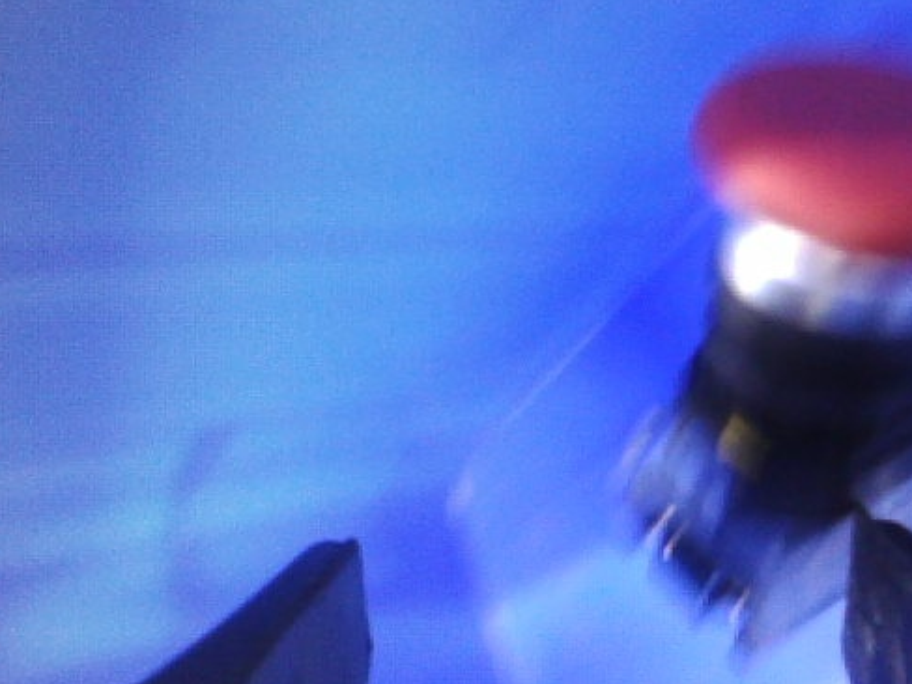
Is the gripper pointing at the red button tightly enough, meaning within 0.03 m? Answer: Nope
